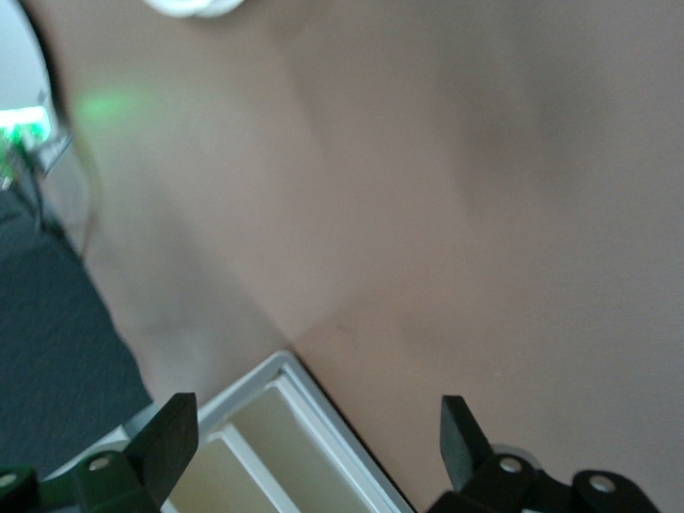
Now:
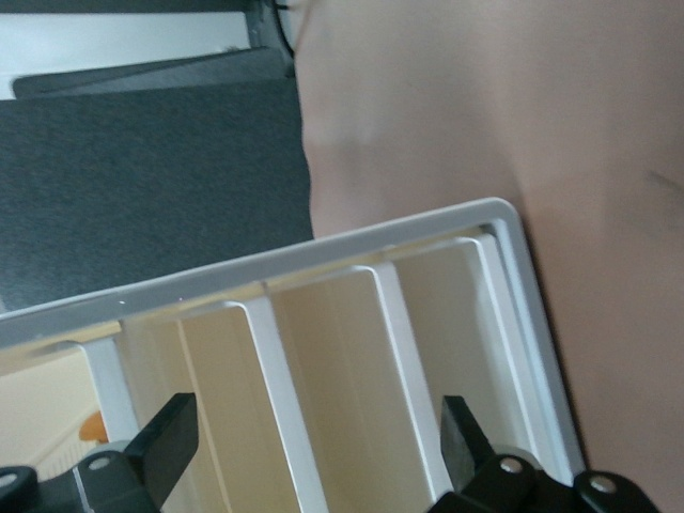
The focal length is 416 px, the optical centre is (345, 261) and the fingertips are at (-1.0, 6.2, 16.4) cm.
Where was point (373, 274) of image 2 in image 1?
[222, 435]
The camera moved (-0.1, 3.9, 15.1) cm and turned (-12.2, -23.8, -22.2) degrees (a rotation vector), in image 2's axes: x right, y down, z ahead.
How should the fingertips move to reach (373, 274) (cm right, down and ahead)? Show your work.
Same point in image 1: (222, 435)
Lens distortion: small
Without the rotation = (222, 435) rotated by (12.2, 23.8, 22.2) degrees = (362, 312)
Parallax in y = 312 − 274 = 38 px
Pixels from centre = 312 − 261 = 51 px
Depth = (focal length × move down − pixels from centre × move ahead) / parallax = (416 × 3.9 − 51 × 15.1) / 38 = (1622.4 − 770.1) / 38 = 852.3 / 38 = 22.4 cm
Right of the camera = (x − centre x) × depth / focal length = (373 − 345) × 22.4 / 416 = 1.5 cm
Down from the camera = (y − centre y) × depth / focal length = (274 − 261) × 22.4 / 416 = 0.7 cm
From the fingertips = (right, down, depth) − fingertips = (1.5, 0.7, 22.4) − (-1.0, 6.2, 16.4) = (2.5, -5.5, 6.0) cm
Is that point where the fingertips would close? no
